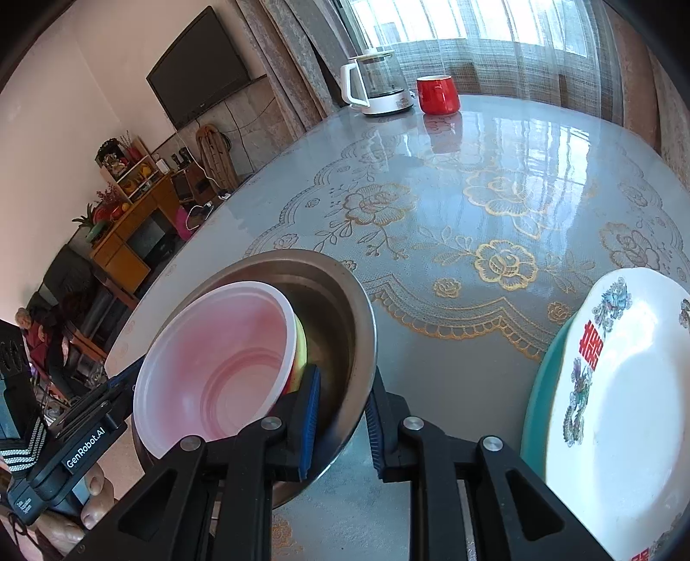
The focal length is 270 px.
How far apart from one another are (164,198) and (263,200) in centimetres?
243.9

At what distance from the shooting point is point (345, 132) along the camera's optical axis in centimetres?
50.5

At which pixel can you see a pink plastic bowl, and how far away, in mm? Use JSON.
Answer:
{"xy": [224, 367], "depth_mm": 169}

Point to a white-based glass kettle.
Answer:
[380, 86]

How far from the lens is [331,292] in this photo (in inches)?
5.69

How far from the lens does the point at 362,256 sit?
0.242 m

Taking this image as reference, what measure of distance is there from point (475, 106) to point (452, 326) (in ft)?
1.946

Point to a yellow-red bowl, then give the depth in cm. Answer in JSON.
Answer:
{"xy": [301, 345], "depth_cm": 12.0}

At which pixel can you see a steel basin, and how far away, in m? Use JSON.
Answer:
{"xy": [341, 302], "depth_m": 0.138}

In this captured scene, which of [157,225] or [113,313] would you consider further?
[157,225]

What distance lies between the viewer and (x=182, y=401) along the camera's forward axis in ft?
0.482

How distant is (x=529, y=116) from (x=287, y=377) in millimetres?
653

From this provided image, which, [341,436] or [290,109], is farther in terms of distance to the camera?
[290,109]

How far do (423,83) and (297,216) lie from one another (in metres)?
0.413

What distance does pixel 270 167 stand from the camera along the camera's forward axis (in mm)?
501

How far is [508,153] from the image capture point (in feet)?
0.920

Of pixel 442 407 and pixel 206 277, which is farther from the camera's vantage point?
pixel 206 277

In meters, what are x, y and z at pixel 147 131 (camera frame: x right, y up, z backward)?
(-1.867, 1.653, -1.661)

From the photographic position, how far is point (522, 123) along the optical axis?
33.7 centimetres

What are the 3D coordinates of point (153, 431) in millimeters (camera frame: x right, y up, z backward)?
(-102, -71, -106)

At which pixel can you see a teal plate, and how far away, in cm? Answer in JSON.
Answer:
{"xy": [539, 389], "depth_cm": 11.3}

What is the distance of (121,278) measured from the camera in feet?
6.146

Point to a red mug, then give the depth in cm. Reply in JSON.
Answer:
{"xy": [438, 94], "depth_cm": 38.5}
